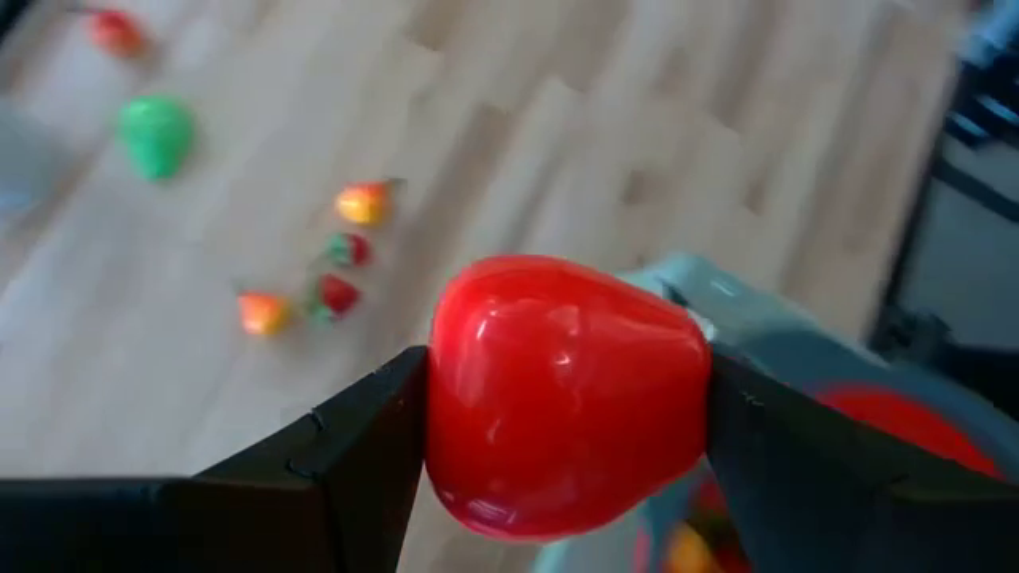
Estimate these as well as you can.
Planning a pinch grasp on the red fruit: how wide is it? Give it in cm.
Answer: The red fruit is roughly 5.0 centimeters across.
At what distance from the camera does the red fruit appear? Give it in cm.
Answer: In camera coordinates, the red fruit has a depth of 8.6 centimeters.
